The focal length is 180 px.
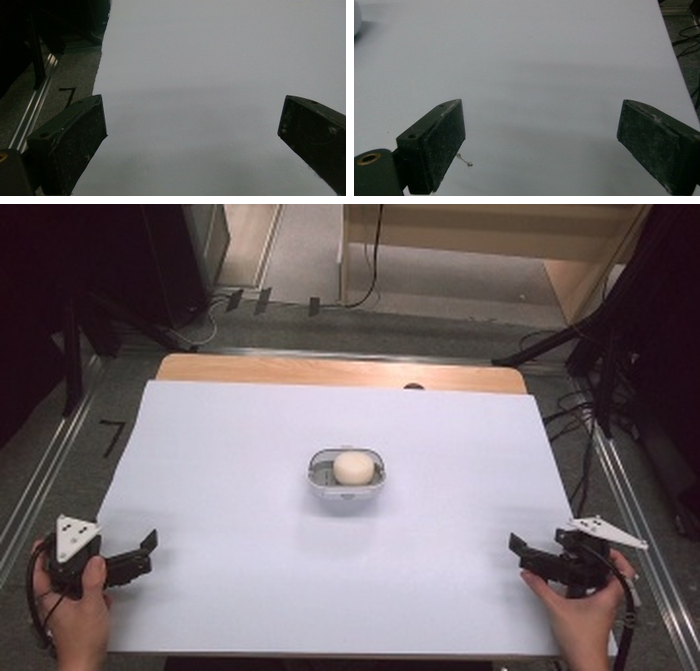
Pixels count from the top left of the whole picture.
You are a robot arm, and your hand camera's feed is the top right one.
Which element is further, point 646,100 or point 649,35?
point 649,35

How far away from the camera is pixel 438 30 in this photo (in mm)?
209

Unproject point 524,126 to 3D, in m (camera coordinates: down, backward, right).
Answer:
(0.021, -0.132, -0.002)

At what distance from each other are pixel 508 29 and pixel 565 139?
0.13 metres

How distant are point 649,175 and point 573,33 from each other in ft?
0.43

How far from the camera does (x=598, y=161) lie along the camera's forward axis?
0.375ft

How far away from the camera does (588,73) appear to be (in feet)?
0.48

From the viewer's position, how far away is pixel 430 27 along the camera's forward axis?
215mm

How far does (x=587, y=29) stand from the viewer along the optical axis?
0.17 m

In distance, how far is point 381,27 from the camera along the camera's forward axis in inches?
9.28

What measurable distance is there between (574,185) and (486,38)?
158mm

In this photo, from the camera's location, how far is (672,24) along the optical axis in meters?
1.06

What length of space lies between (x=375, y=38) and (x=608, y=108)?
28.2 centimetres

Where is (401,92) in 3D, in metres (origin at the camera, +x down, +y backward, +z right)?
(-0.005, -0.168, -0.119)

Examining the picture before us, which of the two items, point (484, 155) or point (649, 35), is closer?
point (484, 155)

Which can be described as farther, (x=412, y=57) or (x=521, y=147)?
(x=412, y=57)

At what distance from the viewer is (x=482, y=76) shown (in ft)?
0.53
